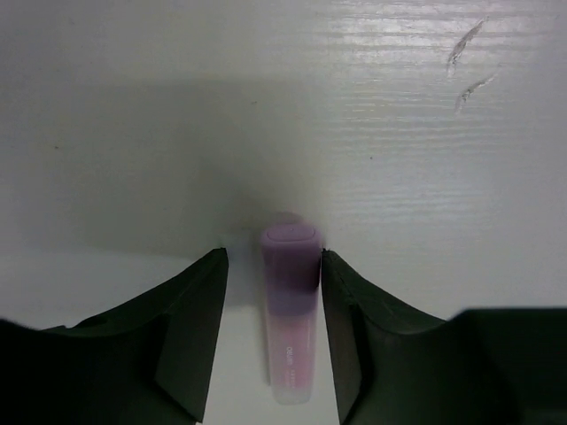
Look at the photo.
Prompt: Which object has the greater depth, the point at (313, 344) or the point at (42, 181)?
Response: the point at (313, 344)

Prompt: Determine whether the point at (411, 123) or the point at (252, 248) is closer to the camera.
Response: the point at (411, 123)

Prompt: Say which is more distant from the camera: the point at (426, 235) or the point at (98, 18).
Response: the point at (426, 235)

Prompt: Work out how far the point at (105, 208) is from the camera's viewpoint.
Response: ~13.5 centimetres

